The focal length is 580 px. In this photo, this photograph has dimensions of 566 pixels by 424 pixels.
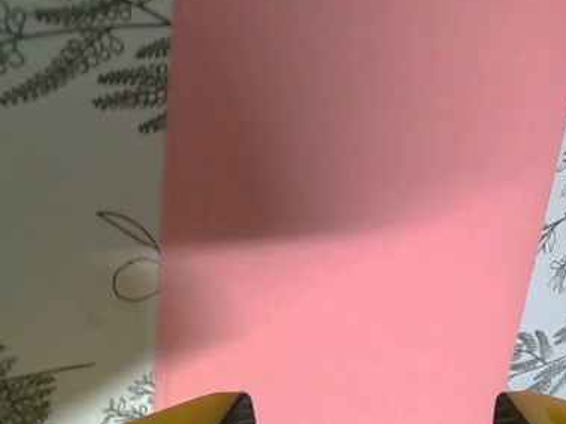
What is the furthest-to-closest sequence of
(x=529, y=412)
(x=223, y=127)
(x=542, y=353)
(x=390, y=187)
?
(x=542, y=353) > (x=390, y=187) > (x=223, y=127) > (x=529, y=412)

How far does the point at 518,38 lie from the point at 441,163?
0.108ft

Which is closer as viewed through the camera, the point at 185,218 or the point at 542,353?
the point at 185,218

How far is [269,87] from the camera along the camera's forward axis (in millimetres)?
98

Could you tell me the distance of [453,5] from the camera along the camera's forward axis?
0.110m

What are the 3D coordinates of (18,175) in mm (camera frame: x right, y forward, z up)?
(-36, 85, 5)

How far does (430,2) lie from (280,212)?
0.049 m

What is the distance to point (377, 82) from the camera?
108 millimetres

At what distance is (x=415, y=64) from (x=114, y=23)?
56 mm

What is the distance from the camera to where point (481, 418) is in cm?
16.2

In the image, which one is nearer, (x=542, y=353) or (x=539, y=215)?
(x=539, y=215)

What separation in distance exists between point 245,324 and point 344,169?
35mm

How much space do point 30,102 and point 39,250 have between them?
0.071 ft

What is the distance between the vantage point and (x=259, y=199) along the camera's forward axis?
0.105 meters

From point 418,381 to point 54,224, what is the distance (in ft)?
0.314

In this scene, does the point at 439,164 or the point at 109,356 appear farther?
the point at 439,164

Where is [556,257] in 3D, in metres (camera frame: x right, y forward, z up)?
(0.079, 0.160, -0.013)

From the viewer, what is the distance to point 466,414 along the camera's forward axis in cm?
15.8

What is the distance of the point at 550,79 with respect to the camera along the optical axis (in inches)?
5.17

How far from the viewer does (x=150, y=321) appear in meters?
0.104

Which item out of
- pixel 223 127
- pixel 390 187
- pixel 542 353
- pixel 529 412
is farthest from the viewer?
pixel 542 353

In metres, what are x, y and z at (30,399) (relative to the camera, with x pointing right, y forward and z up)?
(-0.040, 0.098, -0.030)

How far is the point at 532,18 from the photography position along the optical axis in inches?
4.79
